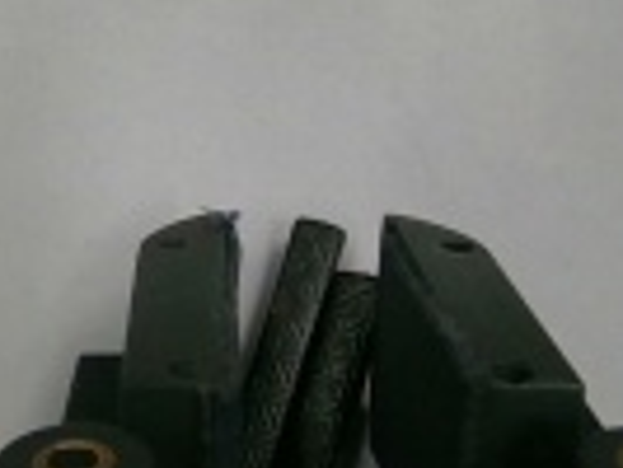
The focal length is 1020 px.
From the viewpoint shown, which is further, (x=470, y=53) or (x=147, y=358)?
(x=470, y=53)

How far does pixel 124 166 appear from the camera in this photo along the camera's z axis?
0.122 m

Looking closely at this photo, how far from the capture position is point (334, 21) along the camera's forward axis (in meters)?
0.137

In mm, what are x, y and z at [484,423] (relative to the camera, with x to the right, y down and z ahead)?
(12, 13, 71)

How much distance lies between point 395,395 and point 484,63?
64 mm

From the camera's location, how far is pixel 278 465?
9.2cm

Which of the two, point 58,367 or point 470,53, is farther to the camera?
point 470,53

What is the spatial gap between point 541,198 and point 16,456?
0.081m

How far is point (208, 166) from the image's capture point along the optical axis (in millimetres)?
124

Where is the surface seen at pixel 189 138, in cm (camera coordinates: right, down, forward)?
(-1.5, -1.2, 12.5)

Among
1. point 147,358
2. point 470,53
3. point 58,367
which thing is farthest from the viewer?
point 470,53

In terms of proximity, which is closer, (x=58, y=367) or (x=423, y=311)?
(x=423, y=311)

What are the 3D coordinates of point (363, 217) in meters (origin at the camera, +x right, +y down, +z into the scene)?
(0.006, -0.002, 0.123)

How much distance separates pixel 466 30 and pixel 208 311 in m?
0.075

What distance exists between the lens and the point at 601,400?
116 mm

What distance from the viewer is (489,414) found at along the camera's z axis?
0.231ft

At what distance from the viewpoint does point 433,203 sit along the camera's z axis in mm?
126

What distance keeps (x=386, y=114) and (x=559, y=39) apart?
0.028 meters

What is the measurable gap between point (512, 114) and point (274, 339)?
54mm

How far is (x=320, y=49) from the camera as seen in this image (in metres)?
0.134

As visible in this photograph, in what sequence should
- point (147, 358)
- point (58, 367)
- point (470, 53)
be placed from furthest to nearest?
point (470, 53) → point (58, 367) → point (147, 358)

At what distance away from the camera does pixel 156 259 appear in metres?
0.087
